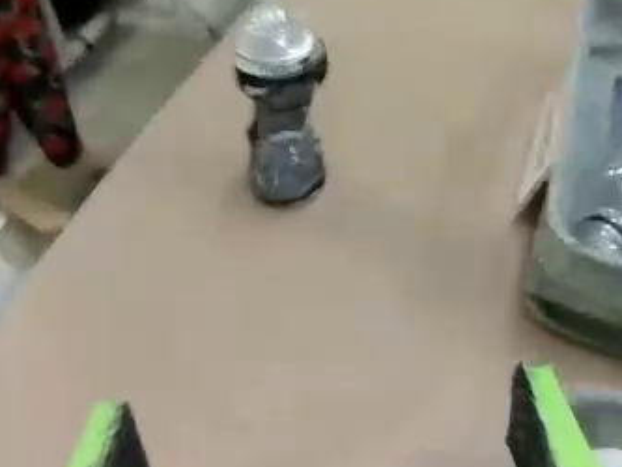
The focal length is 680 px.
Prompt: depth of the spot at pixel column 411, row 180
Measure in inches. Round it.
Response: about 19 in

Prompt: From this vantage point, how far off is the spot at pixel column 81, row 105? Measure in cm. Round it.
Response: about 190 cm

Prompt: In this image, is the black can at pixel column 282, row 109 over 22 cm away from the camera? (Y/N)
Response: Y

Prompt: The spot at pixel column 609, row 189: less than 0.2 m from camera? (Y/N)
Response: N

